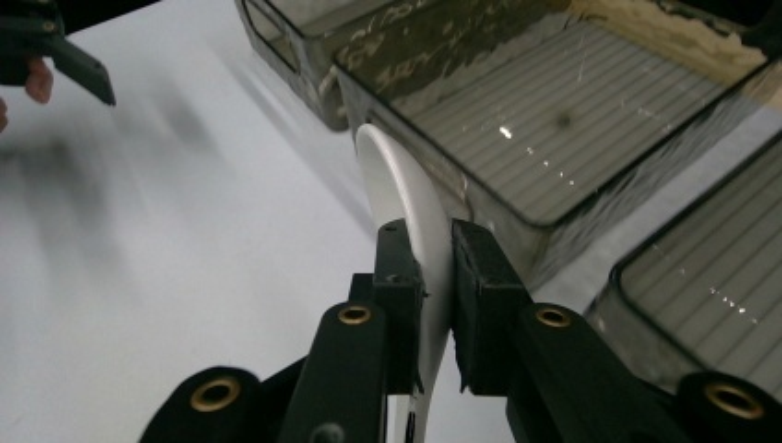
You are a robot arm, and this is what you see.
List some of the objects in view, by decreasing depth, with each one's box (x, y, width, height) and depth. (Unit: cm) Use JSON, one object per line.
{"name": "clear gray plastic bin", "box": [338, 0, 429, 288], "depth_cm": 28.0}
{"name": "clear gray plastic bin", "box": [586, 133, 196, 268], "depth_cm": 20.3}

